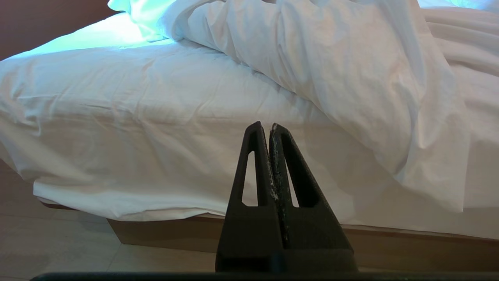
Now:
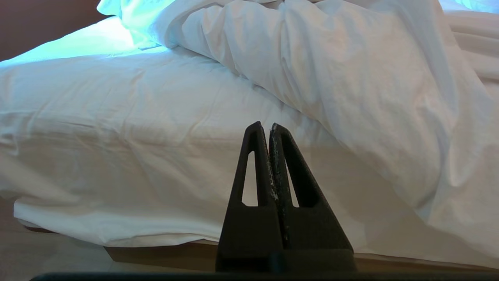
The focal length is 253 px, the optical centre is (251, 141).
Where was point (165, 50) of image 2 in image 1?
[172, 42]
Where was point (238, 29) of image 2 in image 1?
[239, 21]
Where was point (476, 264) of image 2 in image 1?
[453, 233]
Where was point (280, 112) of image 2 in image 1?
[276, 94]
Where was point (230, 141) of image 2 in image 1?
[232, 119]
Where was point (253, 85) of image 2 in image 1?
[253, 71]
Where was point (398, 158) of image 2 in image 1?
[376, 126]
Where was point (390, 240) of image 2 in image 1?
[377, 212]
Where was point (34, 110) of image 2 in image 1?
[56, 94]
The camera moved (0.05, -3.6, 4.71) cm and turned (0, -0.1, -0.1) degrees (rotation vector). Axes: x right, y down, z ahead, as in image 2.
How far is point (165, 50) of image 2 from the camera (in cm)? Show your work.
In image 1: (172, 42)
Lens distortion: small
Corrected for the turn = (172, 42) rotated by (0, 0.1, 0.1) degrees = (173, 42)
Parallax in x = 173 - 165 = 8 px, too small to triangulate
Depth by eye ≈ 54.7 cm
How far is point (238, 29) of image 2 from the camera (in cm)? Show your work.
In image 1: (239, 21)
Lens distortion: small
Corrected for the turn = (239, 21) rotated by (0, 0.1, 0.1) degrees = (240, 21)
Parallax in y = 21 - 29 = -8 px, too small to triangulate
Depth by eye ≈ 39.2 cm
